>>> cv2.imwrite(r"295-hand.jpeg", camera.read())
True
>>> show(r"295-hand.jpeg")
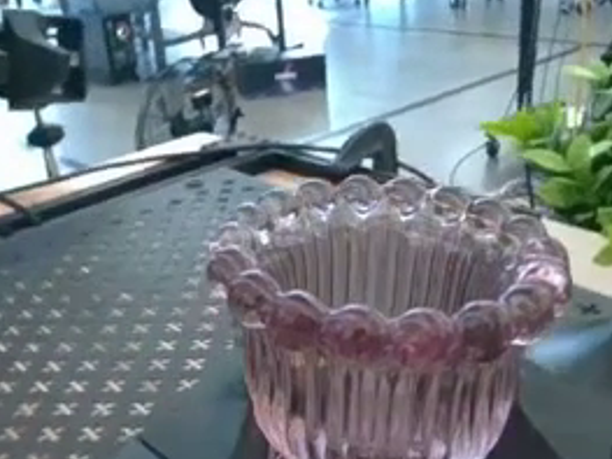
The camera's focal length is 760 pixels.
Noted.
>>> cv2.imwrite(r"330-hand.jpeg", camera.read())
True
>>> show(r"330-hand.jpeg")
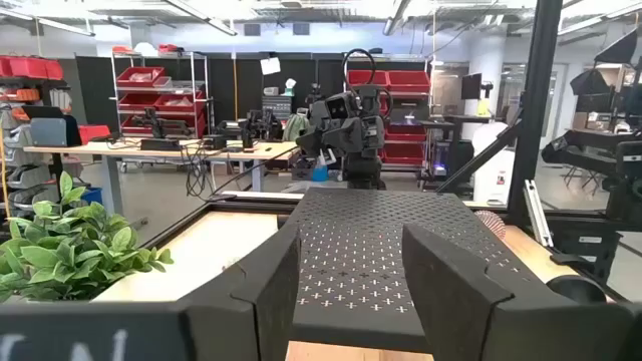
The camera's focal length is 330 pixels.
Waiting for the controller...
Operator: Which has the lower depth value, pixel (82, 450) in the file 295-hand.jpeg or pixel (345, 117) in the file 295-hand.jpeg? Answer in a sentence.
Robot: Measured from the camera, the closer of pixel (82, 450) in the file 295-hand.jpeg and pixel (345, 117) in the file 295-hand.jpeg is pixel (82, 450) in the file 295-hand.jpeg.
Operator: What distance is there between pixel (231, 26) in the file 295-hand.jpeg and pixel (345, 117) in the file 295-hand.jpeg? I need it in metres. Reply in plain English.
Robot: Straight-line distance, pixel (231, 26) in the file 295-hand.jpeg to pixel (345, 117) in the file 295-hand.jpeg: 1.29 m.
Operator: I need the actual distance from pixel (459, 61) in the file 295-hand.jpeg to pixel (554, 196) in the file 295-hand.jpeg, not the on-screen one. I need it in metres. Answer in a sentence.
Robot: The 3D distance between pixel (459, 61) in the file 295-hand.jpeg and pixel (554, 196) in the file 295-hand.jpeg comes to 4.52 m.
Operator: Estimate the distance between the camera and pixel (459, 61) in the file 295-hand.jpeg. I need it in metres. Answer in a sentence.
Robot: The range from the camera to pixel (459, 61) in the file 295-hand.jpeg is 4.78 m.
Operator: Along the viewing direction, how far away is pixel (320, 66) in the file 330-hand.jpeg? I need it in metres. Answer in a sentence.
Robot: The range from the camera to pixel (320, 66) in the file 330-hand.jpeg is 4.70 m.
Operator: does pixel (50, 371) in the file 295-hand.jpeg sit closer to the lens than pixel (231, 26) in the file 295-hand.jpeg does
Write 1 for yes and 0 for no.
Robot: 1
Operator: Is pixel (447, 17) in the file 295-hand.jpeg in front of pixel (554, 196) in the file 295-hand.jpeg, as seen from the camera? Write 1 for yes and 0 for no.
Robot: 0
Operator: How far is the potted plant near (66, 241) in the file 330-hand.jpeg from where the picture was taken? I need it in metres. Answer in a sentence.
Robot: From where the picture was taken, the potted plant near (66, 241) in the file 330-hand.jpeg is about 0.31 m away.
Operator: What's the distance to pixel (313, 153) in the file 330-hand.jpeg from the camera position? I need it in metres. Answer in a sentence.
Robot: Measured from the camera, pixel (313, 153) in the file 330-hand.jpeg is 0.62 m away.
